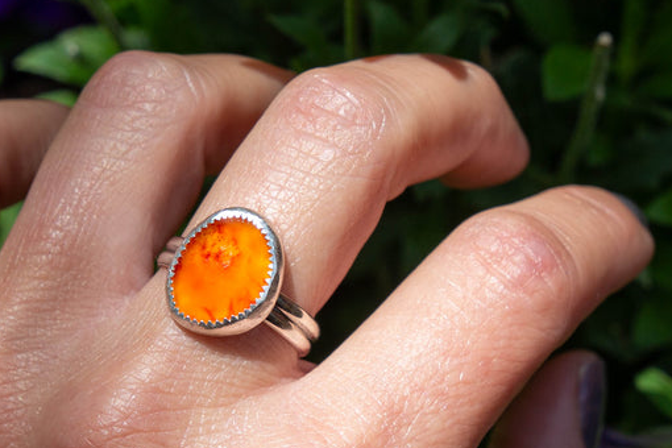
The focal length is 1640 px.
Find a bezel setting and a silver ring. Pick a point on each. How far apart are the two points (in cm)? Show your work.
Bezel setting: at (262, 294), depth ≈ 20.0 cm
Silver ring: at (232, 280), depth ≈ 20.0 cm
Difference across the image ≈ 0.4 cm
Depth difference = 20.0 - 20.0 = 0.0 cm
Distance = √(difference across the image² + depth difference²) = √(0.4² + 0.0²) = 0.4 cm
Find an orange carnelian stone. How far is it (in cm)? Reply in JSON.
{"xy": [222, 272], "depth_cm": 20.0}
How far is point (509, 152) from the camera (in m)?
0.23
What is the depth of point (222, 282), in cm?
20.1
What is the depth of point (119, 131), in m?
0.22
